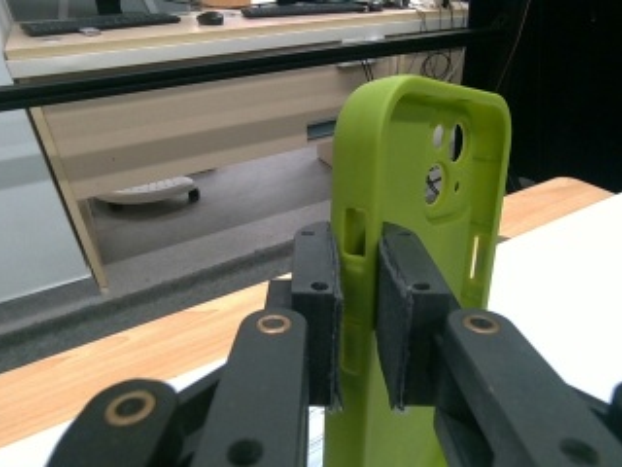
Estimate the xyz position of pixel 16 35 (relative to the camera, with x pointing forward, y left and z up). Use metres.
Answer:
(1.133, 0.800, 0.536)

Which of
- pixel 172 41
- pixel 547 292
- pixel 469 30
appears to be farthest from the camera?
pixel 469 30

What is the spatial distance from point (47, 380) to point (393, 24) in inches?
56.85

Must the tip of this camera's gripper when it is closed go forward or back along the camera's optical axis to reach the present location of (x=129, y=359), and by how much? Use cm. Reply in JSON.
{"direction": "forward", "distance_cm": 26.0}

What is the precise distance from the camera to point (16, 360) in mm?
1155

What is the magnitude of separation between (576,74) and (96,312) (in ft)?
5.601

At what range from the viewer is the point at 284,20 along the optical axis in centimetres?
136.7

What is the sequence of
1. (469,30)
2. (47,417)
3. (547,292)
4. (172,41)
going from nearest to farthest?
1. (47,417)
2. (547,292)
3. (172,41)
4. (469,30)

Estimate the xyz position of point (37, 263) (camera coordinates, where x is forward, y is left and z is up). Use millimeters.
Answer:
(1243, 811, -90)

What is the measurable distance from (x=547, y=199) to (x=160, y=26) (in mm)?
1193

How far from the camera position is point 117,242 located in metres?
1.620

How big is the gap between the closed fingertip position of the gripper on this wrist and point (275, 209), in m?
1.706

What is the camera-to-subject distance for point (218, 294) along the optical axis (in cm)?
137.0

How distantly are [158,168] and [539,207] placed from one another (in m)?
1.099

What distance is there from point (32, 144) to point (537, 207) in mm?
1170

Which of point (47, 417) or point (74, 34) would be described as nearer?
point (47, 417)

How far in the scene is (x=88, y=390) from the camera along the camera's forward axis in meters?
0.348

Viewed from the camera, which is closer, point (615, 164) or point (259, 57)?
point (259, 57)

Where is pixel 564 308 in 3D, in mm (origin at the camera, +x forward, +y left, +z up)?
(386, -234, -69)

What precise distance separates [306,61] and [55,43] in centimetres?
63.9

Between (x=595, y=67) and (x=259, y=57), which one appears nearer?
(x=259, y=57)

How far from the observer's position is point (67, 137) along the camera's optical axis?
1145 mm

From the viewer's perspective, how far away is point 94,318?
4.247 ft

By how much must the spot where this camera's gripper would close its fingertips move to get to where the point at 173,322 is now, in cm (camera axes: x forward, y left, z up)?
(29.6, 14.3, -7.9)

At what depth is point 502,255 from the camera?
0.456 m

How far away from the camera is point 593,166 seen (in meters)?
1.384

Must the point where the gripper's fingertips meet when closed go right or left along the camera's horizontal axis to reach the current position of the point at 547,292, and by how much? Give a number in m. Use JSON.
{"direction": "right", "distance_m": 0.218}
